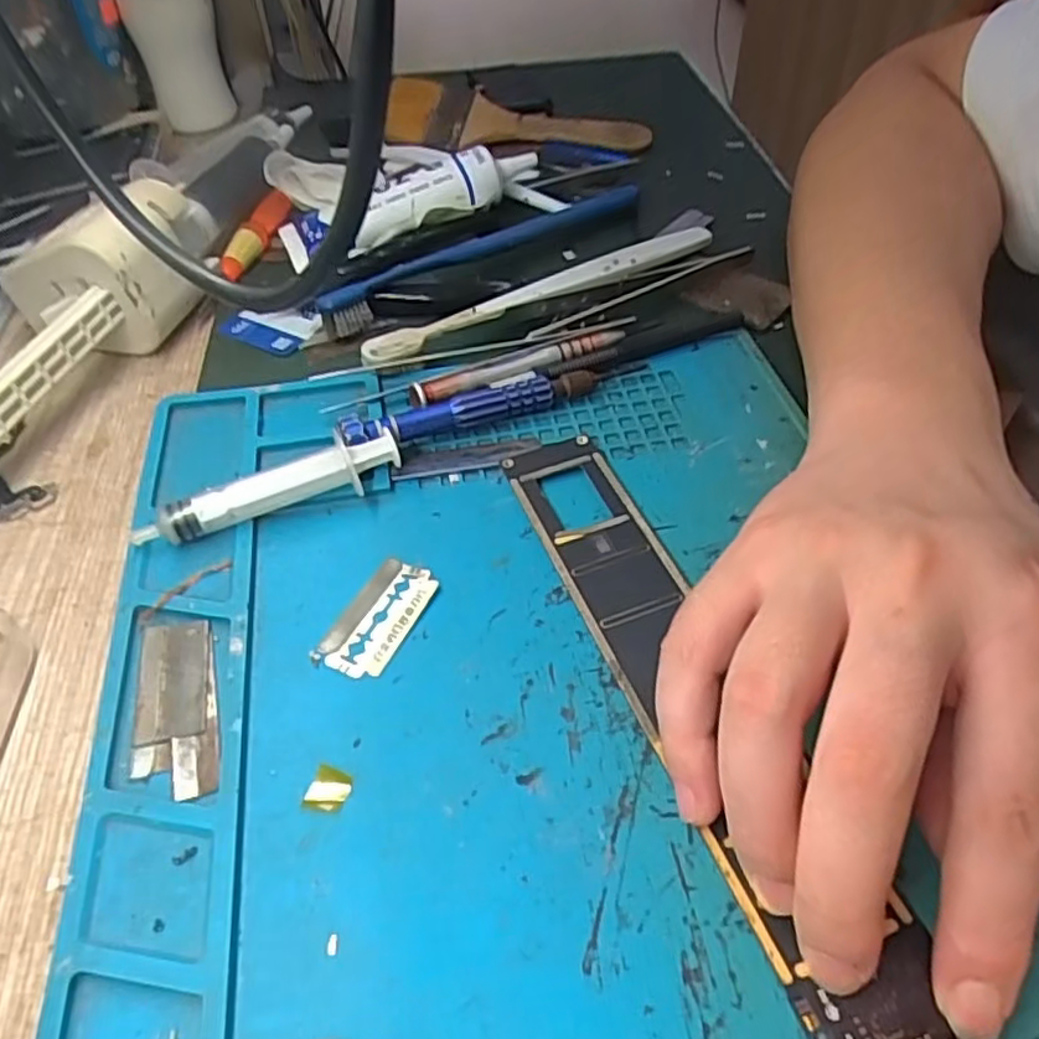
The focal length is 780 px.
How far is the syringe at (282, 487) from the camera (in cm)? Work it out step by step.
Edges: (133, 531), (399, 453)
Physical span parallel to the image plane ≈ 9.5 cm
Apparent span = √((399 - 133)² + (531 - 453)²) = 277 px
Distance = focal length · physical span / apparent span = 780 · 9.5 / 277 = 26.8 cm
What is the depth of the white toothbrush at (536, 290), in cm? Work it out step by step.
Edges: (362, 356), (711, 233)
Physical span parallel to the image plane ≈ 16.5 cm
Apparent span = √((711 - 362)² + (356 - 233)²) = 370 px
Distance = focal length · physical span / apparent span = 780 · 16.5 / 370 = 34.8 cm
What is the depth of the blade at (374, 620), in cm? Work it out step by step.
Edges: (423, 567), (340, 673)
Physical span parallel to the image plane ≈ 4.2 cm
Apparent span = √((423 - 340)² + (673 - 567)²) = 135 px
Distance = focal length · physical span / apparent span = 780 · 4.2 / 135 = 24.3 cm
